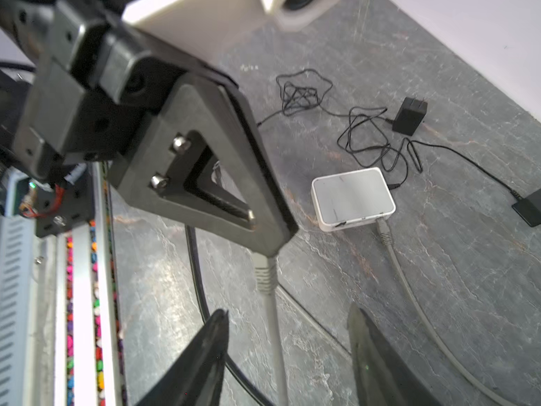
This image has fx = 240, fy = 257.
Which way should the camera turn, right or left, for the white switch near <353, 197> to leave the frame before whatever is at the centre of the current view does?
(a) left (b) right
(a) left
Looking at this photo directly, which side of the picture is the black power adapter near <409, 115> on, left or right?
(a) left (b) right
(b) right
